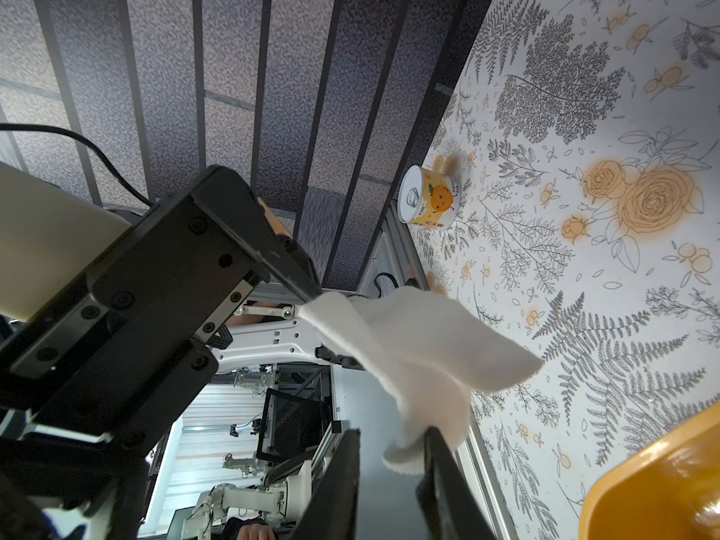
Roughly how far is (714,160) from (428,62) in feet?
1.43

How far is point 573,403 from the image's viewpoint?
0.22 meters

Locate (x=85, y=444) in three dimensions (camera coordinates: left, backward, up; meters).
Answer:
(0.113, -0.136, -0.067)

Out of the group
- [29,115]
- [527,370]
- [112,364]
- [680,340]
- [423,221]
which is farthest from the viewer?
[29,115]

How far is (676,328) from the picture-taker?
16.6 cm

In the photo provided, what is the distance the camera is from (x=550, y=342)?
0.811 ft

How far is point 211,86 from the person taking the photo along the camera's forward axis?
50.2cm

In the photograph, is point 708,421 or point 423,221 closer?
point 708,421

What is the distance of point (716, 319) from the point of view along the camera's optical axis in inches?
5.92

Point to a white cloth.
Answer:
(418, 355)

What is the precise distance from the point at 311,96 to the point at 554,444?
21.57 inches

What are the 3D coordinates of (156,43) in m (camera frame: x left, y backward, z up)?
(0.287, -0.463, 0.301)

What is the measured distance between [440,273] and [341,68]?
34.5 centimetres

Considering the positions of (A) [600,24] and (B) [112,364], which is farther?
(A) [600,24]

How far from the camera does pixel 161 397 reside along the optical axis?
153mm

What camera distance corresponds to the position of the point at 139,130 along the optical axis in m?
0.53

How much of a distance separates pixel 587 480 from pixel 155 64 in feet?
2.25

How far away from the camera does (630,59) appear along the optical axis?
21.1 centimetres
